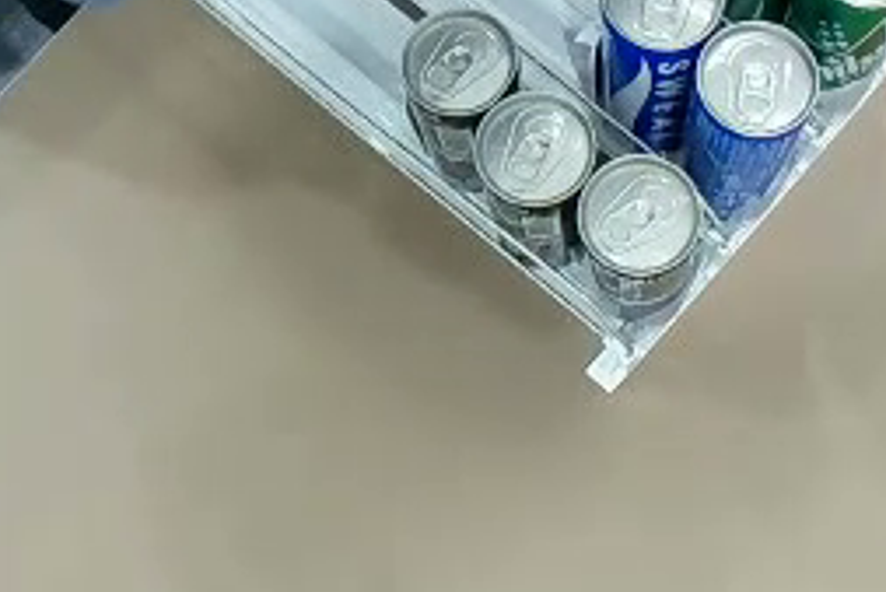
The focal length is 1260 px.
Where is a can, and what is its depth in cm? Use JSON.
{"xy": [761, 75], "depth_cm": 50.5}
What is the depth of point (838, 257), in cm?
63.1
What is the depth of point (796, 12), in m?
0.56
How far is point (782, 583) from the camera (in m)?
0.60
